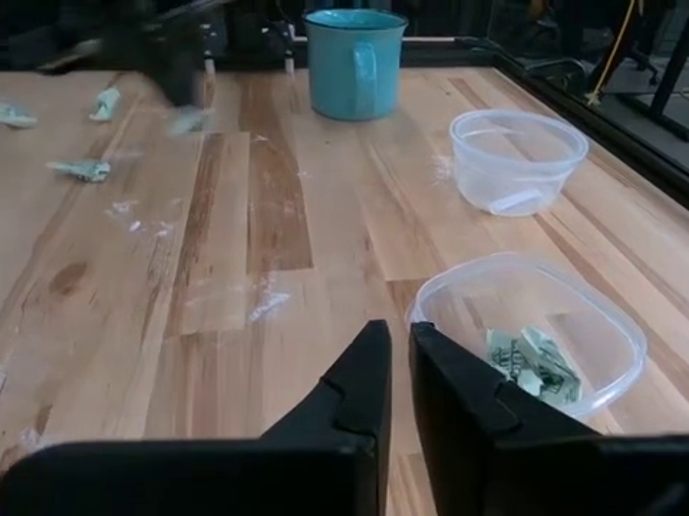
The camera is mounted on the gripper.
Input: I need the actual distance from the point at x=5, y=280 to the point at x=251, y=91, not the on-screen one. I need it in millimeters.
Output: about 381 millimeters
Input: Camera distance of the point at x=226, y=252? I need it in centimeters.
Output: about 32.1 centimeters
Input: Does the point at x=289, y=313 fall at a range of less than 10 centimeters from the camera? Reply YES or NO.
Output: NO
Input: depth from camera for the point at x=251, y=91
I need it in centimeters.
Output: about 58.6 centimeters
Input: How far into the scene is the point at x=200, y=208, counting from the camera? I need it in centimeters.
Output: about 36.5 centimeters
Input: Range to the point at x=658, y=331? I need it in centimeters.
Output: about 26.8 centimeters
